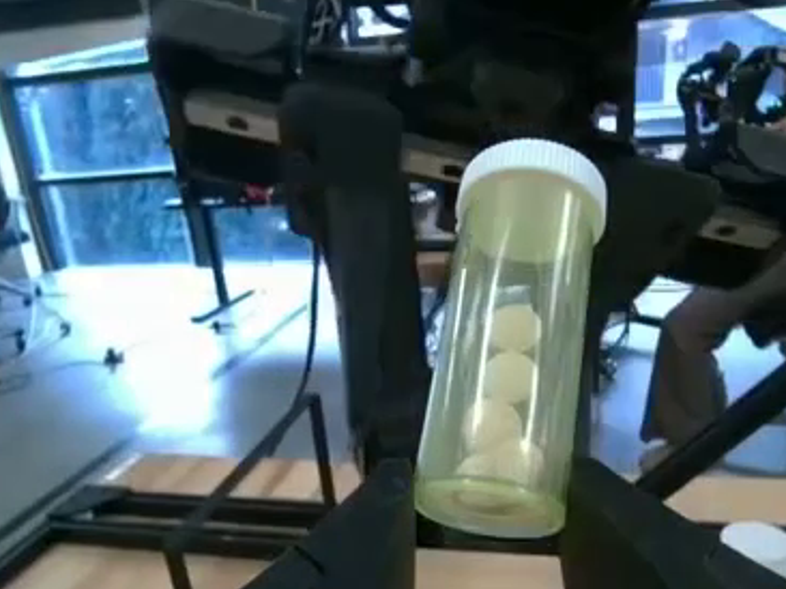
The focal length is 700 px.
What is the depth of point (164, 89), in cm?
17.7
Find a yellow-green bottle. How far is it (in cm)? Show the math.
Location: (531, 192)
Edges: (484, 534), (539, 140)
Apparent size = √((539 - 484)² + (534 - 140)²) = 398 px
True size ≈ 6.5 cm
Depth = focal length · true size / apparent size = 700 · 6.5 / 398 = 11.4 cm
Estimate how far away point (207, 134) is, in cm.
19.7
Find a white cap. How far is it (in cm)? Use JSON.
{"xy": [757, 534], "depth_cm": 40.5}
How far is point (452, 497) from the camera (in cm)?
10.1
